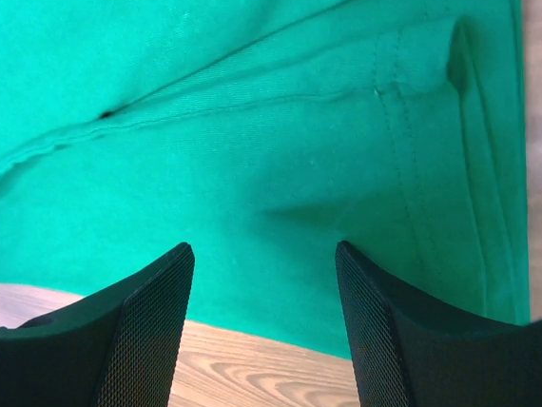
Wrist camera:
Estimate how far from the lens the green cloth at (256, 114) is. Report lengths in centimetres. About 14.7 centimetres
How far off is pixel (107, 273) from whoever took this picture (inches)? About 10.2 inches
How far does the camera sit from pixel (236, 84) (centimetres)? About 14.6 centimetres
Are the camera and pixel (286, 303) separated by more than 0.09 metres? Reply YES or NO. YES
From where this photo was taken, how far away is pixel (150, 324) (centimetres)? About 10.2 centimetres
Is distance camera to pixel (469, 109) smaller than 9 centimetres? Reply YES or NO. NO
